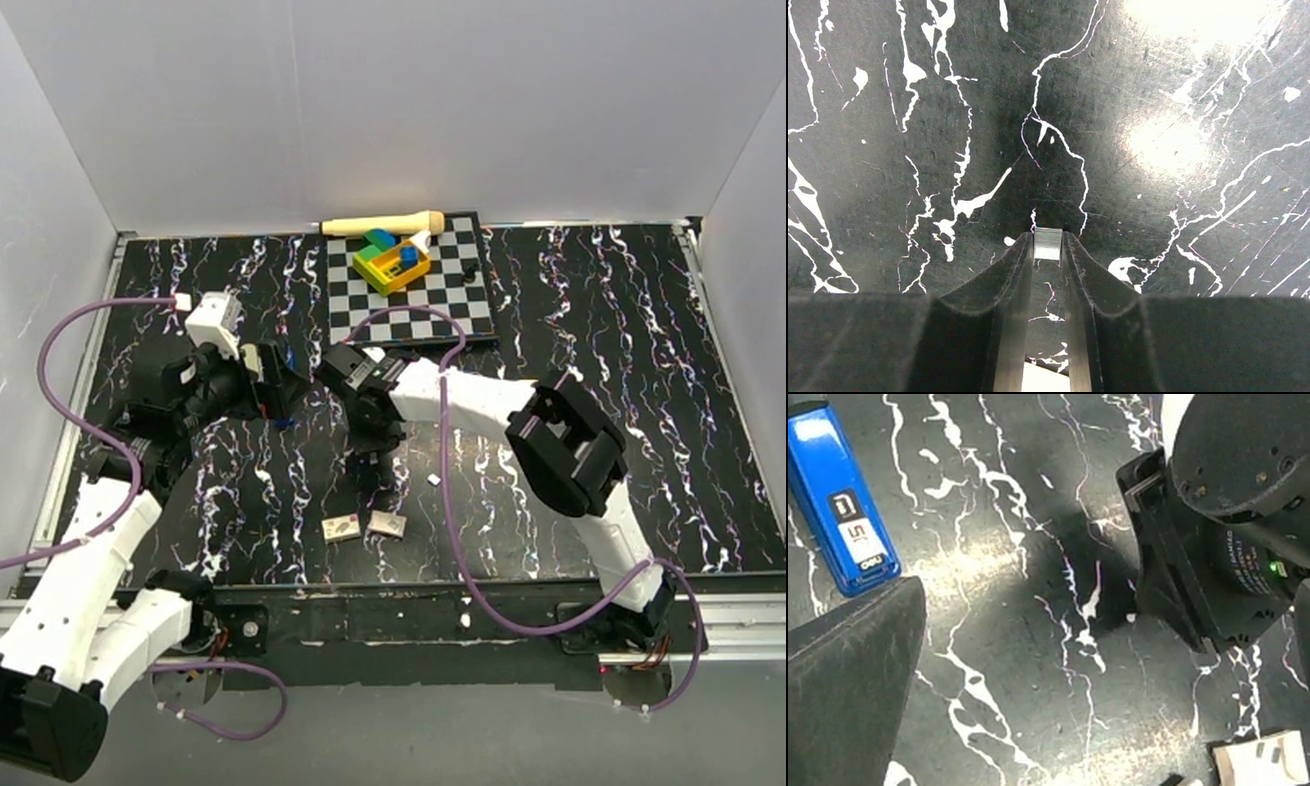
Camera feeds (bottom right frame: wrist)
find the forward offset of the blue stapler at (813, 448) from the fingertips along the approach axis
13.2 centimeters
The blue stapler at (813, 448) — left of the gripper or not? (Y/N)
Y
